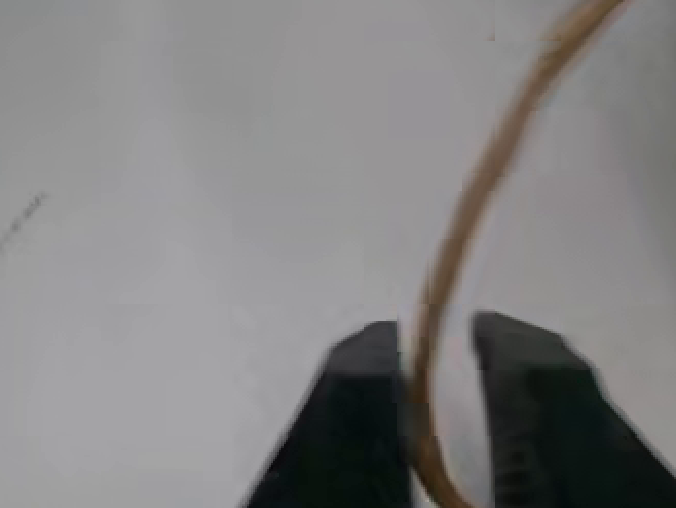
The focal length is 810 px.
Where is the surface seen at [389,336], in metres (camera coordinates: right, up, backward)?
(0.005, -0.009, -0.087)

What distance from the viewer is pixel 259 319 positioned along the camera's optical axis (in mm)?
138

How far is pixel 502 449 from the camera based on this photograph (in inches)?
3.06

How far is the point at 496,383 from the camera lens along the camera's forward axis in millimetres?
81

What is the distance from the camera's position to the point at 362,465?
0.069 meters

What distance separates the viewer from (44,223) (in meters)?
0.144

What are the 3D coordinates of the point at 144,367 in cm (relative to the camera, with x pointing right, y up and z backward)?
(-3.1, -1.8, -13.1)

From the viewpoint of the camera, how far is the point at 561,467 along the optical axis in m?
0.069

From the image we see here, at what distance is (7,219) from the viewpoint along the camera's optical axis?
143 mm

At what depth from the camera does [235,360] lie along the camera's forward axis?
0.438 feet

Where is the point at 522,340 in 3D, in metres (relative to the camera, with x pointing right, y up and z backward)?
(0.019, -0.009, -0.085)

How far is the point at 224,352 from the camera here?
0.134 metres
